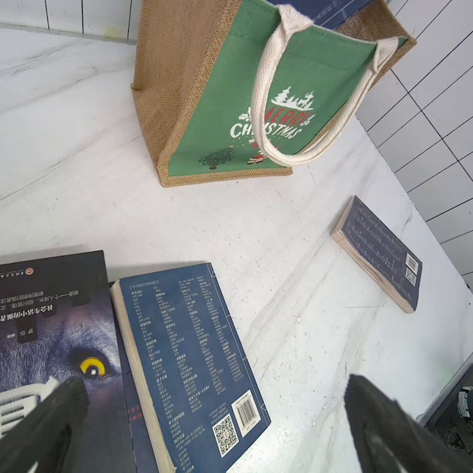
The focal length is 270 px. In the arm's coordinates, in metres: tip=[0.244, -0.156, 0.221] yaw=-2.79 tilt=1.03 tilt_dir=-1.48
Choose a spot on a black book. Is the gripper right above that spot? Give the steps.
Black book: at (3, 347)
Spot straight below the gripper: (137, 392)
Gap right in the image: about -0.105 m
Gap up in the image: about 0.029 m
Image right, in the arm's axes = (cos(yaw), sin(yaw)) = (cos(-2.79), sin(-2.79)) = (-0.939, -0.344)
Image up, in the arm's axes = (-sin(yaw), cos(yaw)) = (0.344, -0.939)
Move = gap right * image right + gap up * image up = -0.105 * (-0.939, -0.344) + 0.029 * (0.344, -0.939) = (0.109, 0.009) m
Target = tip + move = (0.244, -0.156) + (0.109, 0.009) = (0.353, -0.147) m
Length of the move = sqrt(0.109^2 + 0.009^2) = 0.109 m
Lined up (within 0.02 m)? 0.109 >= 0.02, so no
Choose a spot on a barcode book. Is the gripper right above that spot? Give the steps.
Barcode book: at (188, 355)
Spot straight below the gripper: (137, 392)
Gap right in the image: about 0.047 m
Gap up in the image: about 0.029 m
Image right, in the arm's axes = (cos(yaw), sin(yaw)) = (cos(-2.79), sin(-2.79)) = (-0.939, -0.344)
Image up, in the arm's axes = (-sin(yaw), cos(yaw)) = (0.344, -0.939)
Move = gap right * image right + gap up * image up = 0.047 * (-0.939, -0.344) + 0.029 * (0.344, -0.939) = (-0.034, -0.043) m
Target = tip + move = (0.244, -0.156) + (-0.034, -0.043) = (0.210, -0.199) m
Length of the move = sqrt((-0.034)^2 + (-0.043)^2) = 0.055 m
Lined up (within 0.02 m)? 0.055 >= 0.02, so no
